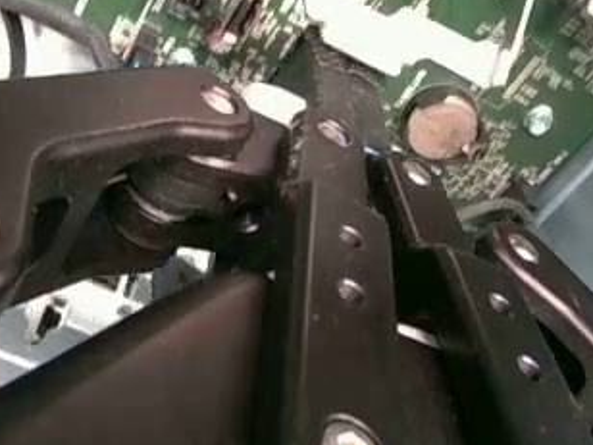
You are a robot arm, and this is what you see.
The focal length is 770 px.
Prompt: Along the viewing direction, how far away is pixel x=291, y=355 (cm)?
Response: approximately 7.3 centimeters

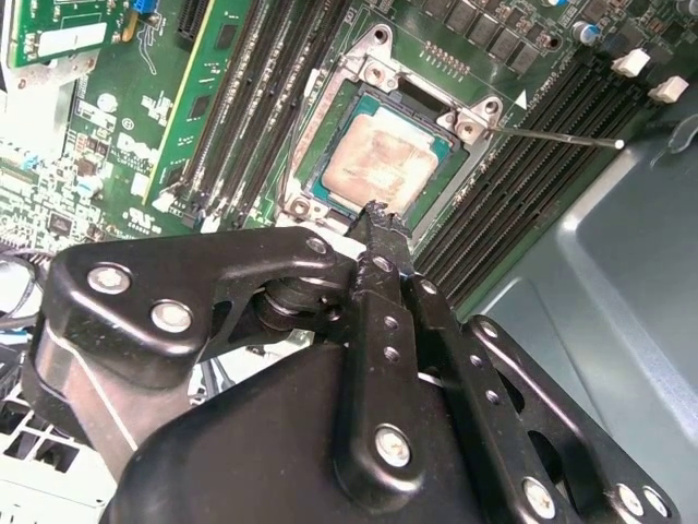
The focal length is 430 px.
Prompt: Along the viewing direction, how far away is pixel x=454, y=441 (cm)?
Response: approximately 7.8 centimeters

